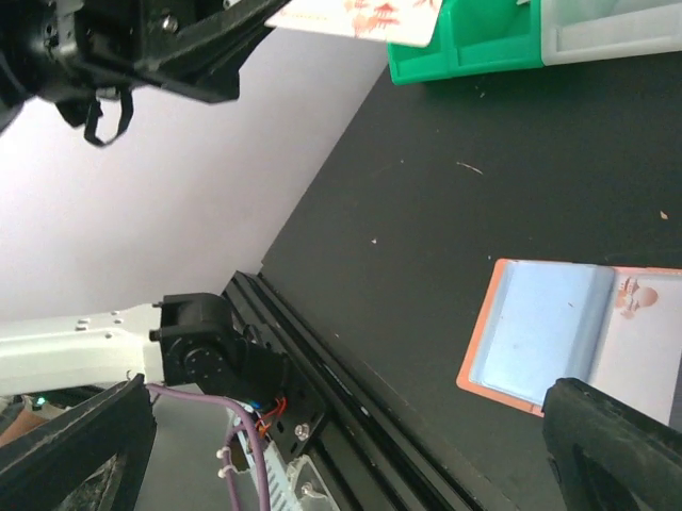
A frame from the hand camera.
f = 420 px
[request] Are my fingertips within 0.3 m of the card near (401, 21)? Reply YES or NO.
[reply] YES
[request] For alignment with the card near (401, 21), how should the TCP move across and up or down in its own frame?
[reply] 0.021 m to the right, 0.084 m up
